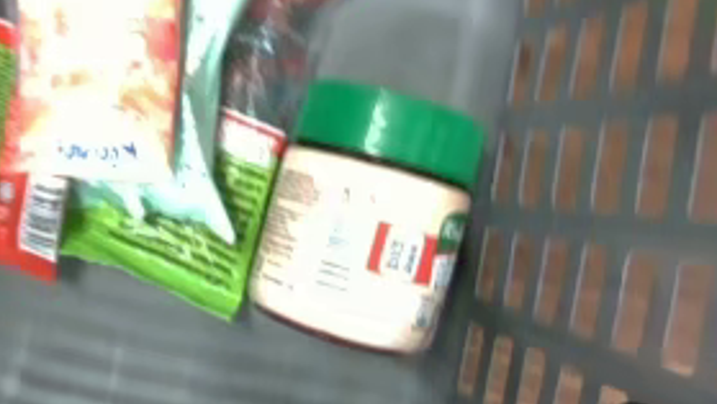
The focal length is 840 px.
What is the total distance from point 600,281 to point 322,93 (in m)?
0.104

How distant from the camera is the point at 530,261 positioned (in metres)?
0.294

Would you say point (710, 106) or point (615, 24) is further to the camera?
point (615, 24)

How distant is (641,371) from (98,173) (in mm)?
164

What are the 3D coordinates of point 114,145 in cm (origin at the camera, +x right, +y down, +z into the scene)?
(-7.8, -1.8, 25.9)

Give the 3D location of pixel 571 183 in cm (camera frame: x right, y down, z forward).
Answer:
(6.4, -0.6, 27.6)

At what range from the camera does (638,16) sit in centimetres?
25.6

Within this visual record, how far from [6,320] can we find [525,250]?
201 millimetres

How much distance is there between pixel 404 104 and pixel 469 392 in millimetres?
111

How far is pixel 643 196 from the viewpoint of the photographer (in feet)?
0.780

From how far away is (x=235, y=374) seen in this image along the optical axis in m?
0.336

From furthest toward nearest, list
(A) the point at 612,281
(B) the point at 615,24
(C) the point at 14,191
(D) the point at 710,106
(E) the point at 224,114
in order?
1. (E) the point at 224,114
2. (C) the point at 14,191
3. (B) the point at 615,24
4. (A) the point at 612,281
5. (D) the point at 710,106

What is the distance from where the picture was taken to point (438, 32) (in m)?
0.343

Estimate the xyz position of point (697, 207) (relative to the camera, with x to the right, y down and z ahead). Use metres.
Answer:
(0.078, 0.001, 0.217)

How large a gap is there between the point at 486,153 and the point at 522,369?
9.1cm

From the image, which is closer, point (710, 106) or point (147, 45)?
point (710, 106)

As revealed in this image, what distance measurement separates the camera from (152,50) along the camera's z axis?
0.847 feet

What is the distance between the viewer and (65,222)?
0.305 metres

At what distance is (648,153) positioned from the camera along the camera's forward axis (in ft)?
0.783

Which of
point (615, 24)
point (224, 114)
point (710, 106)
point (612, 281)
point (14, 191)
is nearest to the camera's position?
point (710, 106)

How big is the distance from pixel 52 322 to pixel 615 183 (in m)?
0.214

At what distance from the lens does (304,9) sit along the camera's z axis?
1.047ft
